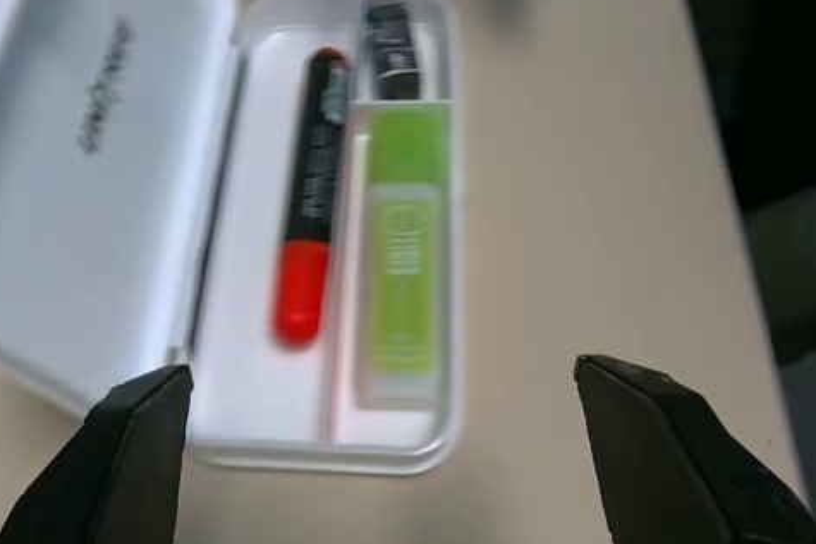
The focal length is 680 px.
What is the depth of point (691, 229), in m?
0.237
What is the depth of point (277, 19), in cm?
28.4
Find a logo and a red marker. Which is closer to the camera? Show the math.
Logo: pixel (103, 91), depth: about 19.7 cm
Red marker: pixel (306, 246), depth: about 22.4 cm
Depths: 19.7 < 22.4
Closer to the camera: logo
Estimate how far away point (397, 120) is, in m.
0.251
